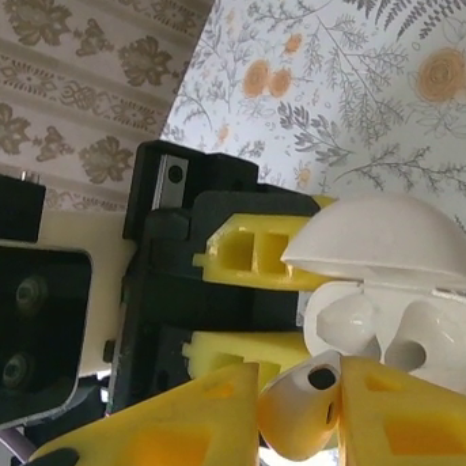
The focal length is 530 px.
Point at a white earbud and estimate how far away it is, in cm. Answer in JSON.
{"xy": [305, 413], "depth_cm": 8.4}
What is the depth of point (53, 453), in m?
0.062
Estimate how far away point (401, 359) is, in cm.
11.3
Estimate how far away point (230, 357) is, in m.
0.142
